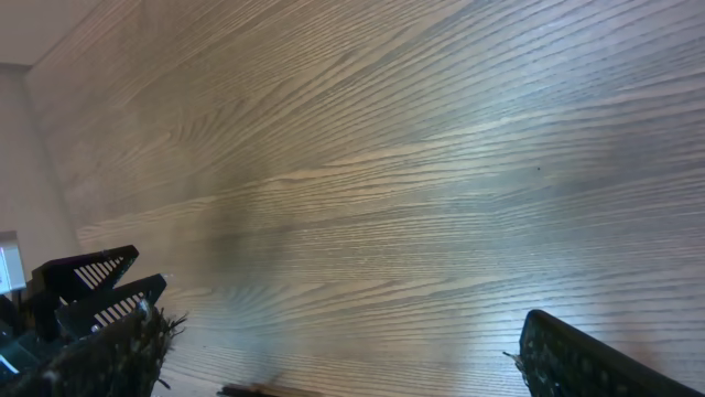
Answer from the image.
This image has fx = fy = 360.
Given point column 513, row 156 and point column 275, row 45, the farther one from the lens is point column 275, row 45.
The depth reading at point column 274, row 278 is 560 mm.
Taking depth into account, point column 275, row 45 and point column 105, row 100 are 441 mm apart.
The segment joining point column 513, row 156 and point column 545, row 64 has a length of 88 mm.
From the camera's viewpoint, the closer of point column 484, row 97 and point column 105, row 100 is point column 484, row 97.
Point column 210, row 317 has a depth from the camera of 665 mm.
